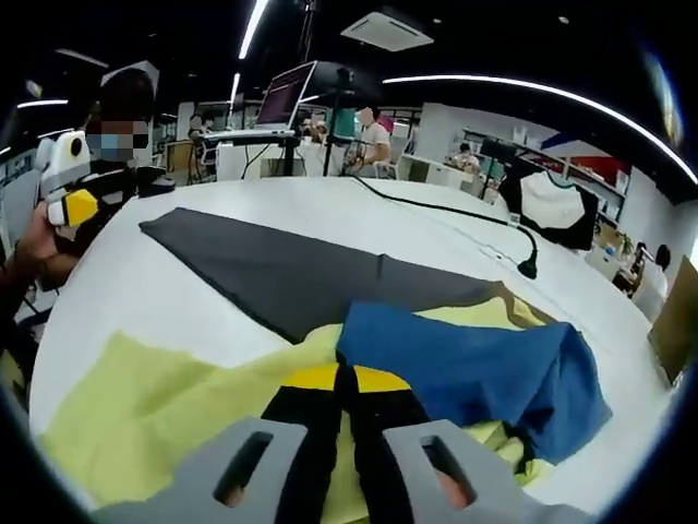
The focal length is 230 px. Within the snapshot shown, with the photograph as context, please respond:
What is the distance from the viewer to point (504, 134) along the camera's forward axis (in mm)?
3637

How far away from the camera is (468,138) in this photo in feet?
14.91

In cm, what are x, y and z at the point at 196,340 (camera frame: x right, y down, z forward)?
(-9.7, 5.1, 12.1)

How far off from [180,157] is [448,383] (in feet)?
17.63

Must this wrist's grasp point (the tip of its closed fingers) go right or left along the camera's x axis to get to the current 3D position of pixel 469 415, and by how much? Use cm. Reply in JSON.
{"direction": "right", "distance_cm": 5.4}

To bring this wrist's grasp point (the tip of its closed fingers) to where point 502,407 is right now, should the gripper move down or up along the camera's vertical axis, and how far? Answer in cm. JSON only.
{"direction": "down", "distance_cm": 2.3}

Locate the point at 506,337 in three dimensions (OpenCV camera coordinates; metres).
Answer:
(0.129, 0.062, 0.145)

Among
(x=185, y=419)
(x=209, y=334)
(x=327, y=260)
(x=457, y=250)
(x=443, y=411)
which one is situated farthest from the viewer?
(x=457, y=250)

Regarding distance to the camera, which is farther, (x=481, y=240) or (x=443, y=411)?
(x=481, y=240)

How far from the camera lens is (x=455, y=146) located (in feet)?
16.18

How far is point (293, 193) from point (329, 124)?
153.6cm

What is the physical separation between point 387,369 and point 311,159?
7.101 ft

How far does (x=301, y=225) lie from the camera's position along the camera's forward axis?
0.976 ft

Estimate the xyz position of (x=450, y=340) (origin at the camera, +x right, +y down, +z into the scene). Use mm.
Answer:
(73, 55, 144)

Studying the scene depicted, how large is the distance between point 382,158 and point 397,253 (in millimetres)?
2083

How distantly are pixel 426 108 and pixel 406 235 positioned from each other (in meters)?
7.03

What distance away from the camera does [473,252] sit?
0.31 m

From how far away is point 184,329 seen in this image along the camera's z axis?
12.4cm

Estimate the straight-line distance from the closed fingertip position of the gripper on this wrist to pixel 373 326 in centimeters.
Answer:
2.1

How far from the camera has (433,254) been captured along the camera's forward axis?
11.03 inches

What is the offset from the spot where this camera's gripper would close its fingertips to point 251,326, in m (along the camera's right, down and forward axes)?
(-0.075, -0.011, 0.014)

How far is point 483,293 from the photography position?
20.9cm

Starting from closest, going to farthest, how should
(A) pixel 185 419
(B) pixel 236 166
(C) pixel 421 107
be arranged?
(A) pixel 185 419 → (B) pixel 236 166 → (C) pixel 421 107

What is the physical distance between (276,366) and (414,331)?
92 mm

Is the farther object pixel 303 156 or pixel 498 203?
pixel 303 156

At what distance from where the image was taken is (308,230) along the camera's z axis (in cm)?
28.5

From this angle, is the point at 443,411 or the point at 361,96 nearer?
the point at 443,411
